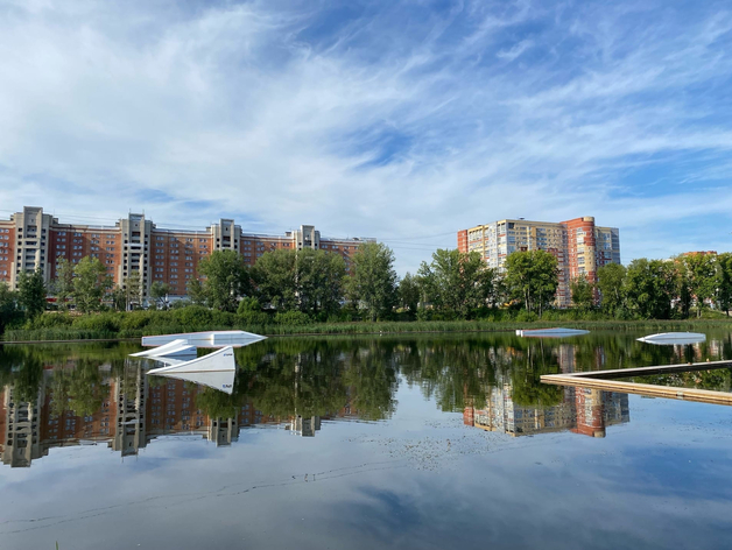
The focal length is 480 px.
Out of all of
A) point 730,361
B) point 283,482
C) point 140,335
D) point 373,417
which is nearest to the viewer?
point 283,482

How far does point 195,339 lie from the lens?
47.2m

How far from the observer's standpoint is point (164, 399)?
16438 mm

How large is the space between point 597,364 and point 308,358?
16.6 metres

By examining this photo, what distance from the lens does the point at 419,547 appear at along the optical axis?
5.87 meters

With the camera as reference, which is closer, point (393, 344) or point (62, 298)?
point (393, 344)

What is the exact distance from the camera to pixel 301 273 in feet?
255

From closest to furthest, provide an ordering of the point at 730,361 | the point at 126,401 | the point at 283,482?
the point at 283,482 → the point at 126,401 → the point at 730,361

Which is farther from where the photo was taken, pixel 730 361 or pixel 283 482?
pixel 730 361

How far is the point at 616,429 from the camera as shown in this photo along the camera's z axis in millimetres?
11422

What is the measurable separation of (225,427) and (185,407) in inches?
129

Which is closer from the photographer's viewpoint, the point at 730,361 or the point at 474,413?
the point at 474,413

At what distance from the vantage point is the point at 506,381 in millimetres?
19188

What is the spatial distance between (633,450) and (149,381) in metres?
18.2

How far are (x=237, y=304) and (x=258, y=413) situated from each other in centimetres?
6294

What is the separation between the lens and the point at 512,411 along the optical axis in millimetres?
13414

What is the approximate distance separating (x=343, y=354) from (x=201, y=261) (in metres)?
53.4

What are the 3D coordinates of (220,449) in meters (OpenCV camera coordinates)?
(-3.14, 3.77, 10.45)

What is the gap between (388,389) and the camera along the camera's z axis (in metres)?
18.1

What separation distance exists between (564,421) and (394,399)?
228 inches

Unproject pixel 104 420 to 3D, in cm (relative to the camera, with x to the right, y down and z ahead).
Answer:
(-735, 407, 1357)

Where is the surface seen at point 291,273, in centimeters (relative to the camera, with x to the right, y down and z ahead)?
(-1183, -28, 7725)

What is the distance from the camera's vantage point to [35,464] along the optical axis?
31.7 feet
